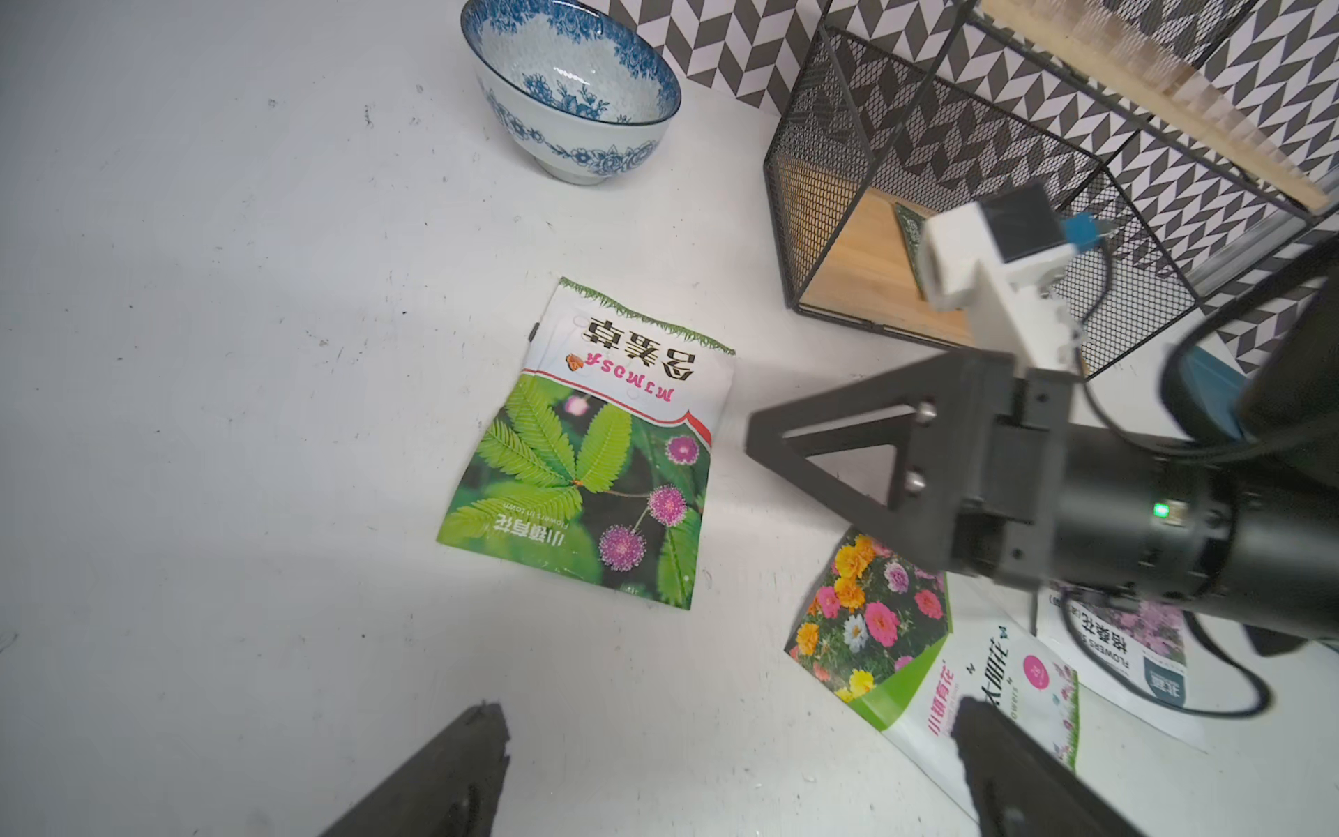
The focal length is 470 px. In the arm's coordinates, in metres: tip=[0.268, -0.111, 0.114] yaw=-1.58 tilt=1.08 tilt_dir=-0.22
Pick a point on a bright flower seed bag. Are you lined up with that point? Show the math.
Bright flower seed bag: at (579, 498)
Spot straight below the gripper: (600, 727)
Gap right in the picture ≈ -0.019 m
Gap up in the picture ≈ 0.082 m
Picture right, in the arm's axes = (cos(yaw), sin(yaw)) = (cos(-1.58), sin(-1.58)) = (-0.009, -1.000)
Picture up, in the arm's axes = (-sin(yaw), cos(yaw)) = (1.000, -0.009)
Move = gap right × picture right + gap up × picture up = -0.019 × (-0.009, -1.000) + 0.082 × (1.000, -0.009) = (0.082, 0.018) m
Target = tip + move = (0.268, -0.111) + (0.082, 0.018) = (0.350, -0.093) m
Length of the move = √(0.082² + 0.018²) = 0.084 m
Lined up (within 0.02 m)? 0.084 ≥ 0.02, so no
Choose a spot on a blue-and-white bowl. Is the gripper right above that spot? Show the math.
Blue-and-white bowl: at (579, 85)
Spot straight below the gripper: (600, 727)
Gap right in the picture ≈ -0.059 m
Gap up in the picture ≈ 0.344 m
Picture right, in the arm's axes = (cos(yaw), sin(yaw)) = (cos(-1.58), sin(-1.58)) = (-0.009, -1.000)
Picture up, in the arm's axes = (-sin(yaw), cos(yaw)) = (1.000, -0.009)
Move = gap right × picture right + gap up × picture up = -0.059 × (-0.009, -1.000) + 0.344 × (1.000, -0.009) = (0.345, 0.056) m
Target = tip + move = (0.268, -0.111) + (0.345, 0.056) = (0.613, -0.055) m
Length of the move = √(0.345² + 0.056²) = 0.350 m
Lined up (within 0.02 m)? 0.350 ≥ 0.02, so no
